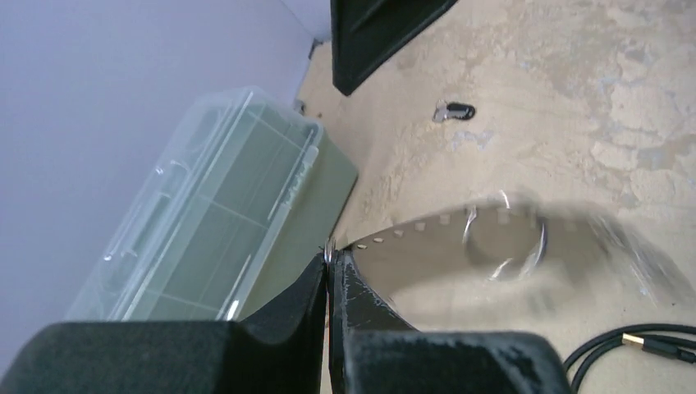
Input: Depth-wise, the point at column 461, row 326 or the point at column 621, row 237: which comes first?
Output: point at column 621, row 237
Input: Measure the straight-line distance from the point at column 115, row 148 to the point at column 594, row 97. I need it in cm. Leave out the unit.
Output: 66.8
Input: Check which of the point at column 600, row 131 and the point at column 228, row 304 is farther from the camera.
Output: point at column 228, row 304
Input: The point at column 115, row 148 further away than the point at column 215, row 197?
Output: yes
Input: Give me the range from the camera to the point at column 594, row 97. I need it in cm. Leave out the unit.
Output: 37.2
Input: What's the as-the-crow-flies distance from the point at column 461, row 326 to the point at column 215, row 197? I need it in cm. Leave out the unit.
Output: 29.7
